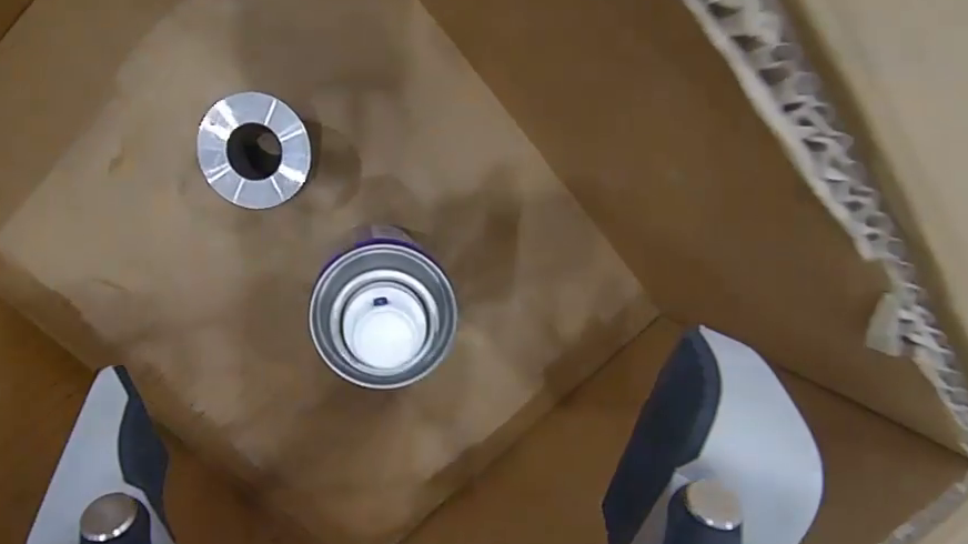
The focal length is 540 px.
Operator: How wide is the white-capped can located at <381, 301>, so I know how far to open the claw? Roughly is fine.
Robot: 41 mm
